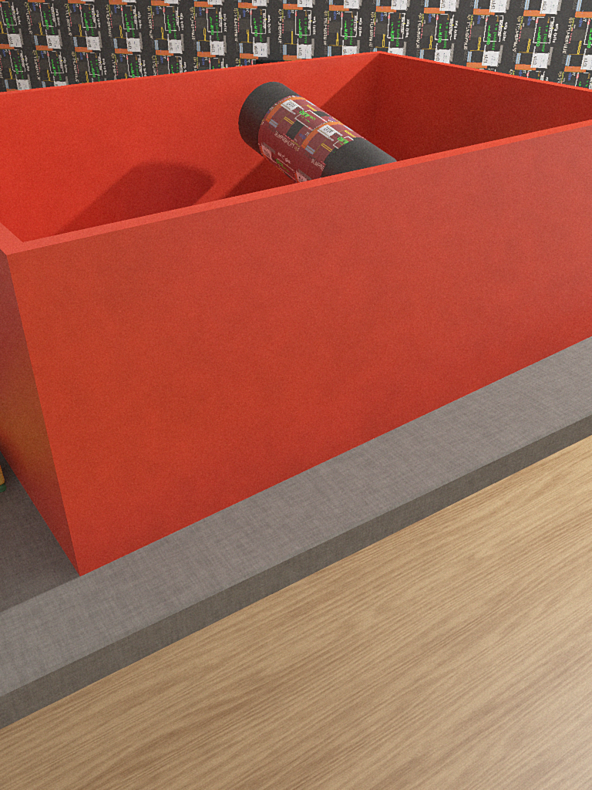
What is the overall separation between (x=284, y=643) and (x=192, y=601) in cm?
100.3

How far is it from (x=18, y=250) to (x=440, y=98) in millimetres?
645

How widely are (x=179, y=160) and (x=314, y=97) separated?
0.19 metres

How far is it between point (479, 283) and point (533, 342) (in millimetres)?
126

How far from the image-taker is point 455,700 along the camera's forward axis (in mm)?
1284

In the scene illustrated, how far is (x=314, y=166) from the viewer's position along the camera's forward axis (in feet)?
2.32

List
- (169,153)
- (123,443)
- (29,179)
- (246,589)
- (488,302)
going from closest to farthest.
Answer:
(123,443) → (246,589) → (488,302) → (29,179) → (169,153)

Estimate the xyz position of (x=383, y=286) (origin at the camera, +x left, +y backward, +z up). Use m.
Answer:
(-0.063, -0.510, 0.078)

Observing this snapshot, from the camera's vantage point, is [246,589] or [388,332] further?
[388,332]

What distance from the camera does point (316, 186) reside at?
0.43m

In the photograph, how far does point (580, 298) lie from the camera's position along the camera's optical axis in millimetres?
687

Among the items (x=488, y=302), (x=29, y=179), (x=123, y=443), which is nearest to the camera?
(x=123, y=443)

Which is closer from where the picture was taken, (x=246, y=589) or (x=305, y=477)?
(x=246, y=589)

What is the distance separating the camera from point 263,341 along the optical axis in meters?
0.46

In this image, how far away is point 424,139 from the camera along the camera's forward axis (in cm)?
88.0

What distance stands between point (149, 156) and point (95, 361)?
450 millimetres

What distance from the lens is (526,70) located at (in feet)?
10.46

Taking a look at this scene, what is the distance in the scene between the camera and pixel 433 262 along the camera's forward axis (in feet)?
1.75

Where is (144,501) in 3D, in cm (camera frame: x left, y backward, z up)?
(9.9, -46.5, -7.0)

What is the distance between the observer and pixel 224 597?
45.9 cm

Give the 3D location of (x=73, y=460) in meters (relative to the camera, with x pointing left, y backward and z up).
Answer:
(0.130, -0.417, -0.038)

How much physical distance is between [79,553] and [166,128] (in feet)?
1.65
